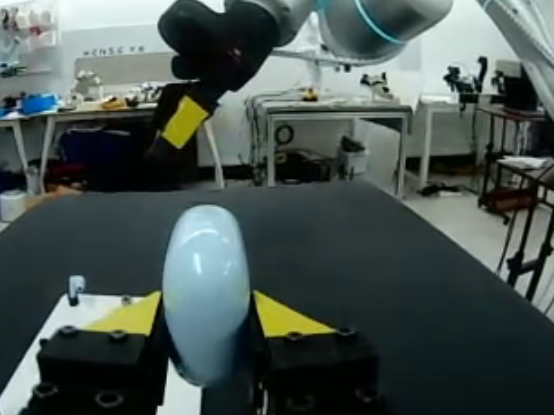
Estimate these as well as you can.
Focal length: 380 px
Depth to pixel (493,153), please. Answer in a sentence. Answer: Pixel (493,153) appears at a camera distance of 8.7 feet.
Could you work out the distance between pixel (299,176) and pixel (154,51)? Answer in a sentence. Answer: From pixel (299,176) to pixel (154,51) it is 5.0 feet.
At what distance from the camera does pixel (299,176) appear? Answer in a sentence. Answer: The depth of pixel (299,176) is 9.4 feet.
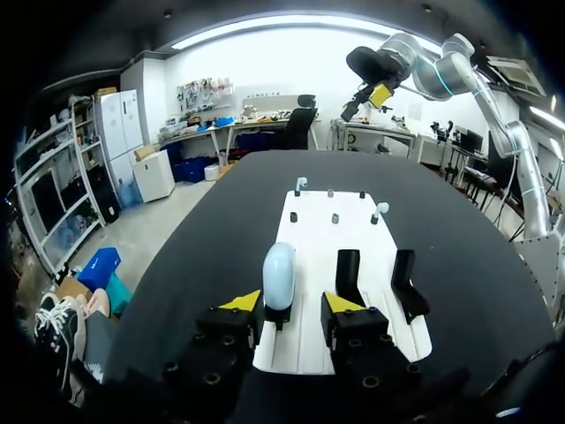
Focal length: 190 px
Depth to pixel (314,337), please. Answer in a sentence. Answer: Pixel (314,337) appears at a camera distance of 0.4 feet.
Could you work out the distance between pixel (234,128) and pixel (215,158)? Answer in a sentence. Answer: From pixel (234,128) to pixel (215,158) it is 2.0 feet.
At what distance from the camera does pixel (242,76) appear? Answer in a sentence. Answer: The depth of pixel (242,76) is 7.4 feet.
